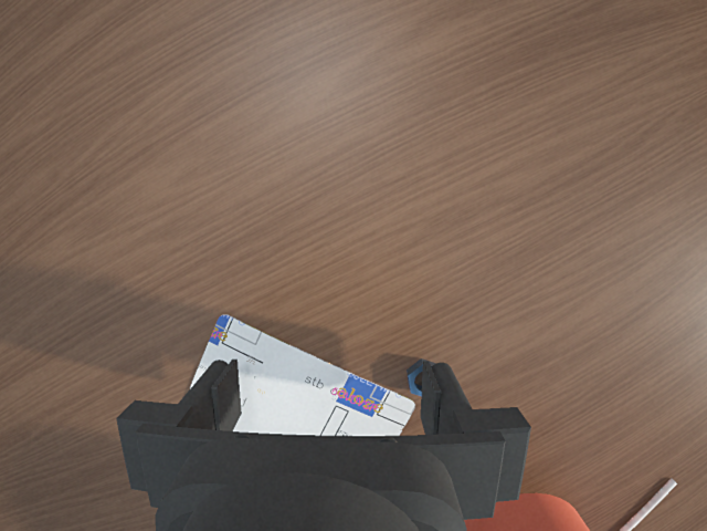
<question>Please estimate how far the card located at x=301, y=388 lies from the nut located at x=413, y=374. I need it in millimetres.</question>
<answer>My estimate is 45 mm.</answer>
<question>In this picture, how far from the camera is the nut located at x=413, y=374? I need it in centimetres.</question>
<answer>17.7 cm.</answer>
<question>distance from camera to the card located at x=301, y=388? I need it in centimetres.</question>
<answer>It's roughly 18.4 cm from the lens.</answer>
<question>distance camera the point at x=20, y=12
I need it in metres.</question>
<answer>The depth is 0.163 m.</answer>
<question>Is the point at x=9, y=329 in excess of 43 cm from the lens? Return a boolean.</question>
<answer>False</answer>
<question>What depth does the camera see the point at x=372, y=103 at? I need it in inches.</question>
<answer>6.7 in, roughly.</answer>
